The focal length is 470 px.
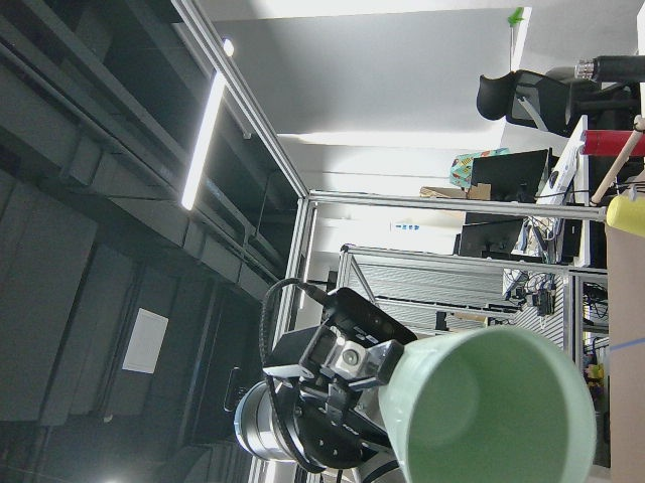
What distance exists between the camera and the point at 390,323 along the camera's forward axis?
1.316ft

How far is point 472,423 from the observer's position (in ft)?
0.794

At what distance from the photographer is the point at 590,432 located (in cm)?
17.4

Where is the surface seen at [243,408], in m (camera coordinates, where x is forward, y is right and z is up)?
(0.470, -0.080, -0.170)

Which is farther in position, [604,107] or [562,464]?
[604,107]

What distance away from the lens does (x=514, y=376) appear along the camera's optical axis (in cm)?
21.0

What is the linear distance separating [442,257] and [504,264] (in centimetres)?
26.9

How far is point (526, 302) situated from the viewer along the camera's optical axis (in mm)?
2680

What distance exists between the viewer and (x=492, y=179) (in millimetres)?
2191

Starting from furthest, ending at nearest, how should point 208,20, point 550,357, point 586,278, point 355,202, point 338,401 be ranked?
point 586,278
point 355,202
point 208,20
point 338,401
point 550,357

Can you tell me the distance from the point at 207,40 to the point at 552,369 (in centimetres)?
83.4

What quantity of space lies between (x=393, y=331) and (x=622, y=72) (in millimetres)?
1297

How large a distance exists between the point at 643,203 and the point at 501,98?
237.2 centimetres

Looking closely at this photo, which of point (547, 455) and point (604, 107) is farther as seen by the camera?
point (604, 107)

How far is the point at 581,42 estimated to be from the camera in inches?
127.74

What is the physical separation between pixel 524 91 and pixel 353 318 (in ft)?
9.690

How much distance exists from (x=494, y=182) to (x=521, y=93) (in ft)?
3.455

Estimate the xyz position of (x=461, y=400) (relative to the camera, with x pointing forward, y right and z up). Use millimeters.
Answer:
(246, 73, -86)

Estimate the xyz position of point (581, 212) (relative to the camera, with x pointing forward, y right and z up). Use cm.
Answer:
(135.3, 75.2, 7.9)

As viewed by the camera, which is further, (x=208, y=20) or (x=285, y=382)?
(x=208, y=20)

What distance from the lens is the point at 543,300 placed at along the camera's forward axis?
2113 mm

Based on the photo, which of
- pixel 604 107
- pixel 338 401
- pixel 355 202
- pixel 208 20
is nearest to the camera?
pixel 338 401

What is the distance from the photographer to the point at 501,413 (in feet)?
0.745
